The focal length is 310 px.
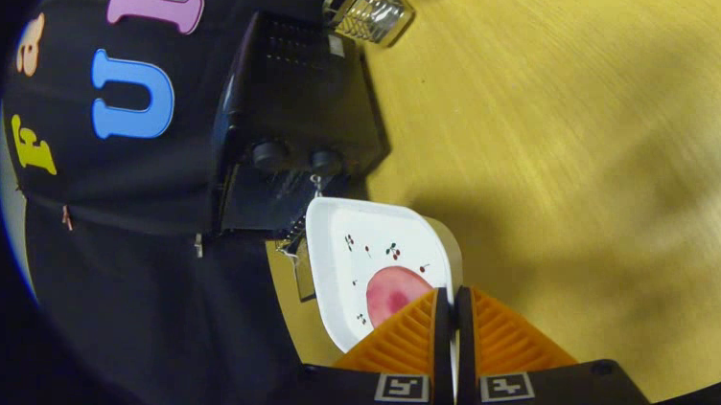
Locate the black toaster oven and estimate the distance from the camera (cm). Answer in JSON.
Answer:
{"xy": [288, 95], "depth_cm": 31.9}

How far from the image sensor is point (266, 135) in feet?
0.953

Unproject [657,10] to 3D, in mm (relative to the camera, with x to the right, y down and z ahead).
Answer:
(193, -154, 100)

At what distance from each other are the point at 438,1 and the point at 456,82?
0.148m

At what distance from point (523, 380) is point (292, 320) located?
2.654 ft

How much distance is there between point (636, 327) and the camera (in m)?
0.144

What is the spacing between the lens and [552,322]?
205 mm

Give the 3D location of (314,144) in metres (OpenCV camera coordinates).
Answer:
(-0.049, -0.066, 0.316)

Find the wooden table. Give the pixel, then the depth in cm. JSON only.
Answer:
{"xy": [623, 123], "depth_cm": 14.6}

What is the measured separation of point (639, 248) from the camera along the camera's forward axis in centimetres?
14.4

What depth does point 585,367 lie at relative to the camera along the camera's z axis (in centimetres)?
5.8

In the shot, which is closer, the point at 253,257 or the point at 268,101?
the point at 268,101

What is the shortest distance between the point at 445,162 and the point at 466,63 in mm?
116

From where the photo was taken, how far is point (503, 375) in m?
0.067

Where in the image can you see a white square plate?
(345,238)

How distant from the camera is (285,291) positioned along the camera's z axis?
777mm

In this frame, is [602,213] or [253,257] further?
[253,257]

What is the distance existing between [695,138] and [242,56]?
0.433 meters

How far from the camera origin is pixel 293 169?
1.120 feet

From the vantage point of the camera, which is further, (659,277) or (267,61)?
(267,61)
